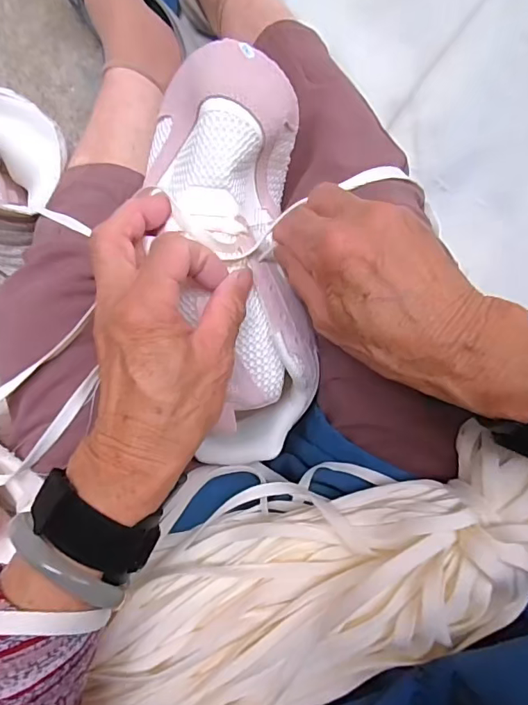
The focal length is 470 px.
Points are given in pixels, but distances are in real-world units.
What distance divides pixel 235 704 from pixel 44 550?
146 mm

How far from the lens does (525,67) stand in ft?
1.886

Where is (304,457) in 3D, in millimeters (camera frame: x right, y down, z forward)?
(32, 82, 370)

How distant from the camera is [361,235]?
20.9cm

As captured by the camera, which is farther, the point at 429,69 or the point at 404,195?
the point at 429,69

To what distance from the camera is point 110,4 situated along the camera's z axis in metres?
0.471

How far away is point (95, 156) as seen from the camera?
0.405 m

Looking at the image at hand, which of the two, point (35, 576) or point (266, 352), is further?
point (266, 352)

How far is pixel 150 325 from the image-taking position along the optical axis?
0.697 feet

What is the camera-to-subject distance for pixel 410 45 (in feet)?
1.887

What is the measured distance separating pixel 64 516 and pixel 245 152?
0.201 metres

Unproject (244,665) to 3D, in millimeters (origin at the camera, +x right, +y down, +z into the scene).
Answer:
(-10, 166, 252)

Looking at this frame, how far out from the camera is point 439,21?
22.48 inches

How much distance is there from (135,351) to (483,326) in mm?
155

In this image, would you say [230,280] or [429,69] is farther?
[429,69]

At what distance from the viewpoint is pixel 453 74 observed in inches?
22.60

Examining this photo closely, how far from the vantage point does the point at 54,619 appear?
19.6 cm

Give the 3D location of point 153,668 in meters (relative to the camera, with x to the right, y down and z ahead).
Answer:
(-0.061, 0.174, 0.261)

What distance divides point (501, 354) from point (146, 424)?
15.7 cm

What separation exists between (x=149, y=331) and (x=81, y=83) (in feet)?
1.680

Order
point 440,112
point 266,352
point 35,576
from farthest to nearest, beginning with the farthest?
point 440,112 → point 266,352 → point 35,576

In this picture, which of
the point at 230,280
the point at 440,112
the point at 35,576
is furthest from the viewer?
the point at 440,112

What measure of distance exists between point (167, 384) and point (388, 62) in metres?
0.553
